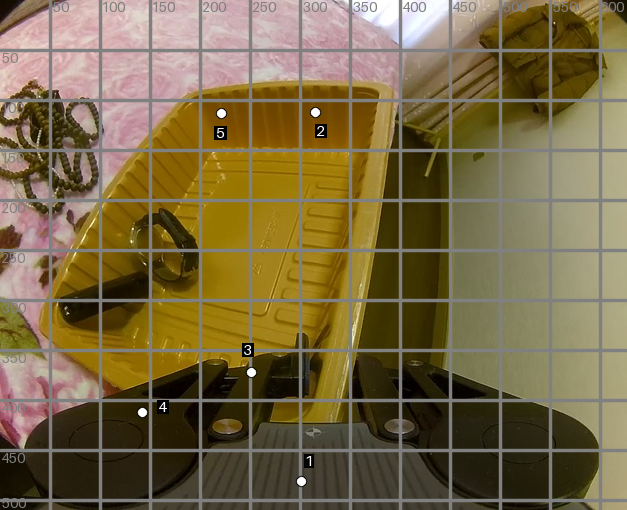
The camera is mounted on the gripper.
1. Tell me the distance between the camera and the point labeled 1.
4.2 centimetres
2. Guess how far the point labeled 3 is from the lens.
8.5 centimetres
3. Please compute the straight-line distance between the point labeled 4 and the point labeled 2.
28.7 centimetres
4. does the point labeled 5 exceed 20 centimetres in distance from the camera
Yes
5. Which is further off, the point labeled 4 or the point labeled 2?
The point labeled 2
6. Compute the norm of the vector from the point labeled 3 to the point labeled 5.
29.4 centimetres
